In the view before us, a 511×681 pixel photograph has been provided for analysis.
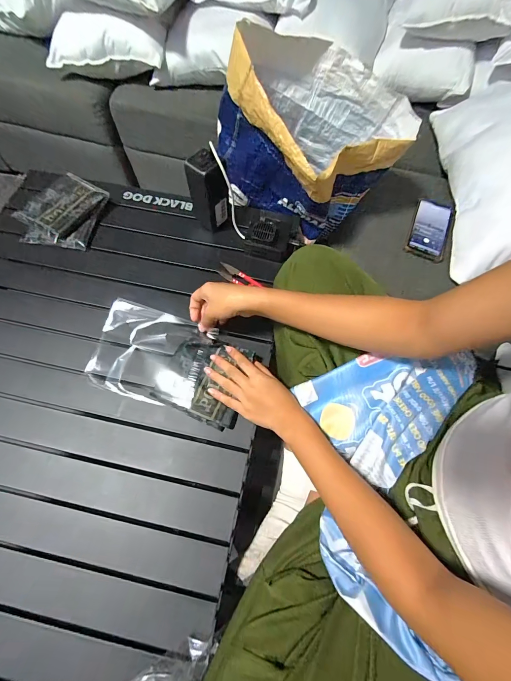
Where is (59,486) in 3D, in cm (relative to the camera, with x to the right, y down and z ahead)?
(-27.0, 20.1, 41.4)

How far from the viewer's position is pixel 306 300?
403 mm

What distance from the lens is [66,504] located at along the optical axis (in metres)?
0.40

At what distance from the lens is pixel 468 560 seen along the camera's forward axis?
30.4 centimetres

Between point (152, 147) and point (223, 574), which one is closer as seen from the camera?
point (223, 574)

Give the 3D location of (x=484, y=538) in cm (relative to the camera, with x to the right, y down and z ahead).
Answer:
(22.0, 19.1, 29.0)

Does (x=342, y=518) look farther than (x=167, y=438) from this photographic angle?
No

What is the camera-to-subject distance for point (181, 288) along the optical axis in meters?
0.55

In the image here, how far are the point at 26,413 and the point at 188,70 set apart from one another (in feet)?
3.02

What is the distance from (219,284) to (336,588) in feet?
1.32

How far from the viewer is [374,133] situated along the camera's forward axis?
1.991 feet

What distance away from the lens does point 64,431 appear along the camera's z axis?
1.453ft

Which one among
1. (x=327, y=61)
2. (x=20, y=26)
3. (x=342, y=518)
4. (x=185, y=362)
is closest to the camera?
(x=342, y=518)

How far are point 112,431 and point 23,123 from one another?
3.855ft

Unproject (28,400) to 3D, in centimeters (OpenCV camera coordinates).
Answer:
(-34.7, 9.1, 46.0)

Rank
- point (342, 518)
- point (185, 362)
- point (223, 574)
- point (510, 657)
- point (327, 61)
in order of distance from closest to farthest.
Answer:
1. point (510, 657)
2. point (342, 518)
3. point (223, 574)
4. point (185, 362)
5. point (327, 61)

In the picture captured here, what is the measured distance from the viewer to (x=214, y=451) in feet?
1.44

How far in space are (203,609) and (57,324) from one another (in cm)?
46.9

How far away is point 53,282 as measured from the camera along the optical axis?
1.768ft

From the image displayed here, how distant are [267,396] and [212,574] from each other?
232 mm

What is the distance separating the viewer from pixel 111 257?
56.8cm

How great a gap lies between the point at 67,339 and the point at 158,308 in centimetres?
15.8
